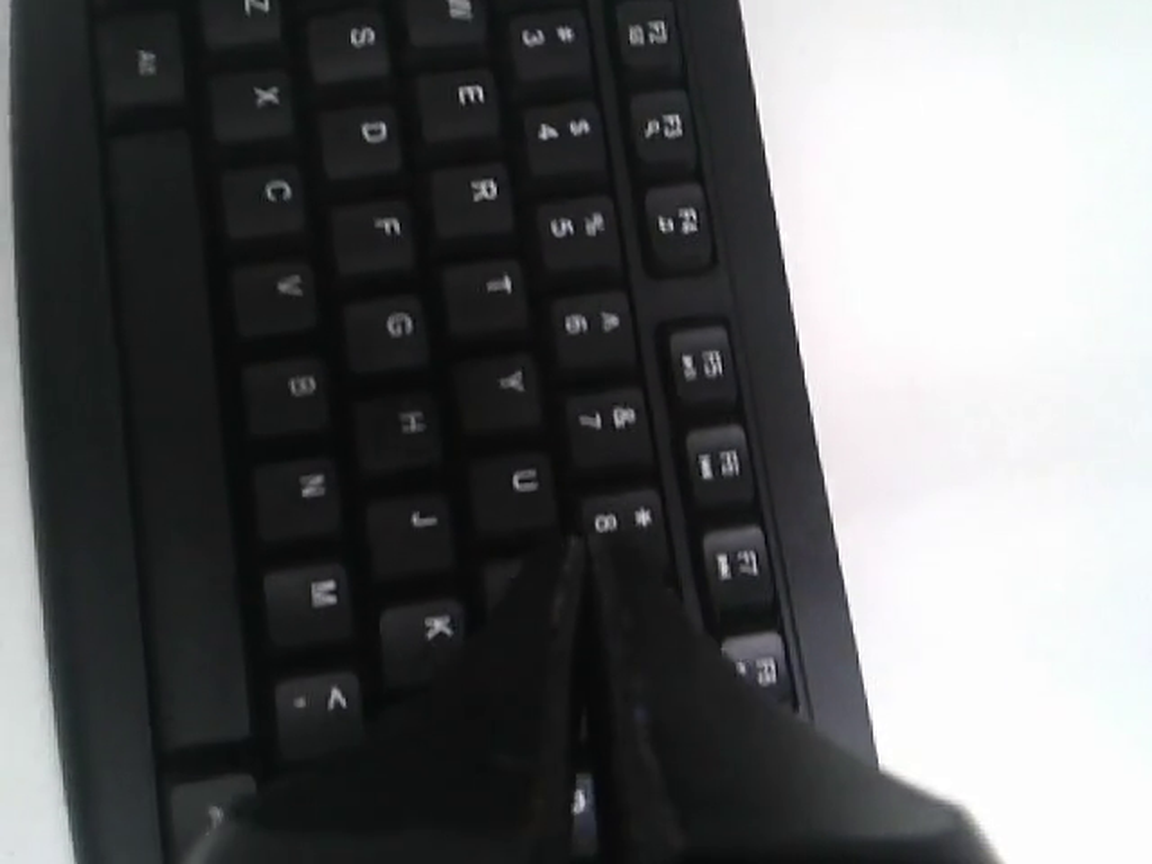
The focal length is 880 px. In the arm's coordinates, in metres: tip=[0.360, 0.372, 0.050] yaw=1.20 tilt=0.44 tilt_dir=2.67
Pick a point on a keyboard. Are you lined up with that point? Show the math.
Keyboard: at (362, 324)
Spot straight below the gripper: (569, 604)
Gap right in the image ≈ -0.039 m
Gap up in the image ≈ 0.049 m
Image right, in the arm's axes = (cos(yaw), sin(yaw)) = (cos(1.20), sin(1.20)) = (0.362, 0.932)
Image up, in the arm's axes = (-sin(yaw), cos(yaw)) = (-0.932, 0.362)
Move = gap right × image right + gap up × image up = -0.039 × (0.362, 0.932) + 0.049 × (-0.932, 0.362) = (-0.060, -0.019) m
Goal = tip + move = (0.360, 0.372) + (-0.060, -0.019) = (0.300, 0.353) m
Distance to move = √((-0.060)² + (-0.019)²) = 0.063 m
Lined up (within 0.02 m)? 0.063 ≥ 0.02, so no
